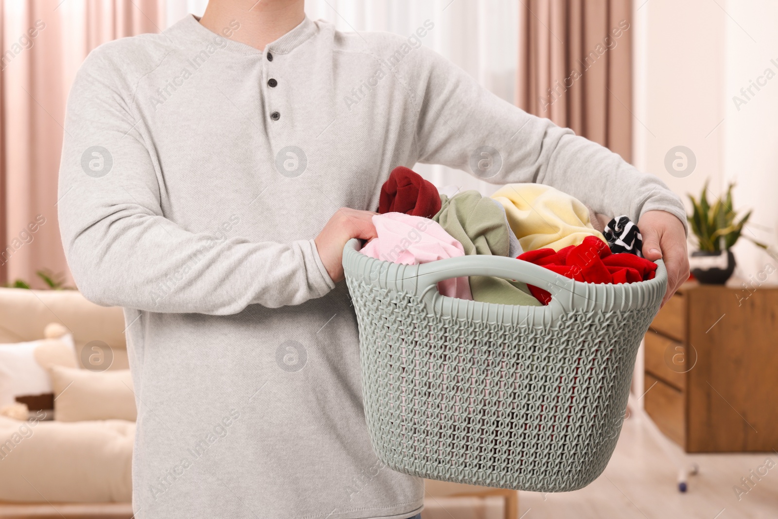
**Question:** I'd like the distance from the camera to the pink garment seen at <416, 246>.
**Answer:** ~44.6 in

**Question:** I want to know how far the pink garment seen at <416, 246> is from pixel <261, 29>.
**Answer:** ~18.8 in

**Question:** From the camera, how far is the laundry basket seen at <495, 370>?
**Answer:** ~43.6 in

